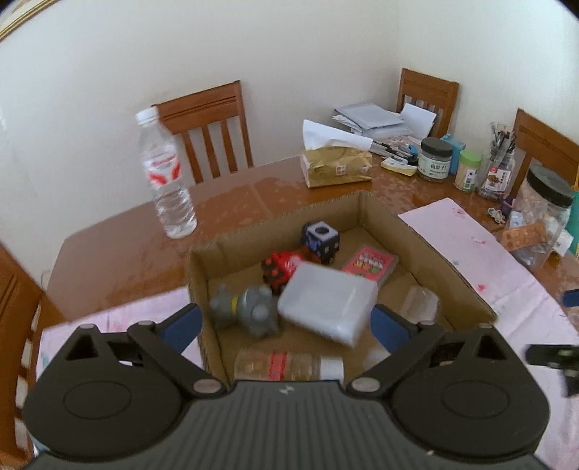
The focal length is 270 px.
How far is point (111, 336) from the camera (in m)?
0.081
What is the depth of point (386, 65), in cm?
118.0
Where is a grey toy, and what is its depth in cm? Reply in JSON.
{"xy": [254, 309], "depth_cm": 25.8}
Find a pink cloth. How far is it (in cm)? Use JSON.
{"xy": [495, 266], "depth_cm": 31.5}
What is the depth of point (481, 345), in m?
0.073
